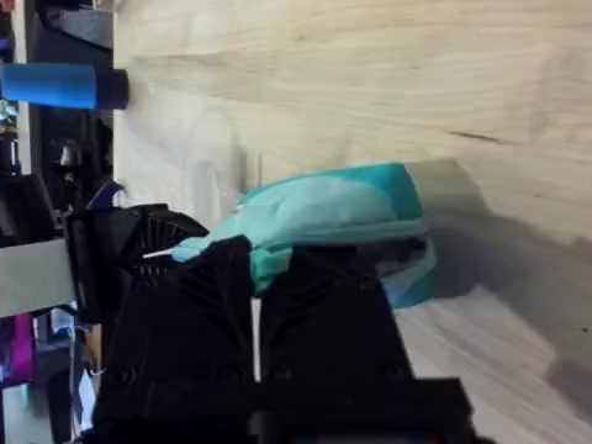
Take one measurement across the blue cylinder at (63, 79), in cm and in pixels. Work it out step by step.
Actual span ≈ 7.4 cm
Opposite edges: (62, 108), (64, 63)
Apparent span = √((64 - 62)² + (108 - 63)²) = 45 px
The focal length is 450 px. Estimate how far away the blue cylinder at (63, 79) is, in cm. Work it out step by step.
Depth = focal length × actual span / apparent span = 450 × 7.4 / 45 = 74.0 cm
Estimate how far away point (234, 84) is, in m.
0.461
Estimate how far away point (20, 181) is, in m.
0.435
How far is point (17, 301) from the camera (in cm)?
36.8
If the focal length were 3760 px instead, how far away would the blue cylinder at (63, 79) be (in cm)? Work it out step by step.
Depth = focal length × actual span / apparent span = 3760 × 7.4 / 45 = 618.3 cm
